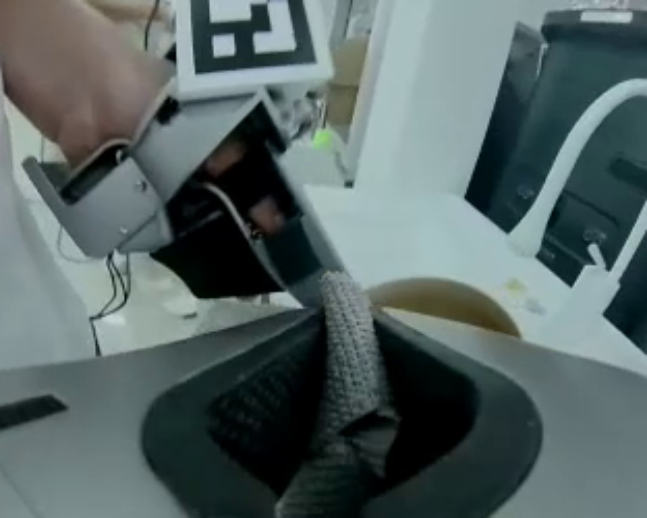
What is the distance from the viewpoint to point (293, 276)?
14.7cm

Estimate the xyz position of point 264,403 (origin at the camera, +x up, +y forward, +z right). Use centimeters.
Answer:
(-3.5, 7.7, -1.4)

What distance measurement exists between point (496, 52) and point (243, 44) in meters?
0.709

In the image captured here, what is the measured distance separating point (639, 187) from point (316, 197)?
67.0 centimetres

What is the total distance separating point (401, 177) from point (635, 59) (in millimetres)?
584

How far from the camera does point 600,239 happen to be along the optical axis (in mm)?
533

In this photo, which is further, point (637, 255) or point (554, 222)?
point (554, 222)

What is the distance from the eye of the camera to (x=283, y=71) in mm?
108

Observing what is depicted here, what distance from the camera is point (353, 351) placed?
96 mm

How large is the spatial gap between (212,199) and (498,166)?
92.6 cm

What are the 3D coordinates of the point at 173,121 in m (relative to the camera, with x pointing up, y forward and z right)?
(0.049, 0.106, -0.059)

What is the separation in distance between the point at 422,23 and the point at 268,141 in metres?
0.604

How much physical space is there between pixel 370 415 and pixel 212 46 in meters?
0.135

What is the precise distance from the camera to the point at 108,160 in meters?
0.129

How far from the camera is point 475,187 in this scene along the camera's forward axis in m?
0.928

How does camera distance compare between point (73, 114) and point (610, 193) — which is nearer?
point (73, 114)

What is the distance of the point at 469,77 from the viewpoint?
1.854ft

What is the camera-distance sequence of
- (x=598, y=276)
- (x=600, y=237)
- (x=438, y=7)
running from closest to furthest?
(x=598, y=276)
(x=438, y=7)
(x=600, y=237)

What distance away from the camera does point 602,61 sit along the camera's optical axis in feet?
1.416

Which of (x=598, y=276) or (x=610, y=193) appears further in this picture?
(x=610, y=193)

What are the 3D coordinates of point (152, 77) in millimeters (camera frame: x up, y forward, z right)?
(76, 117, -81)

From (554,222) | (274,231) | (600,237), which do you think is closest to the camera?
(274,231)

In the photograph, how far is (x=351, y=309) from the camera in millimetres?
109
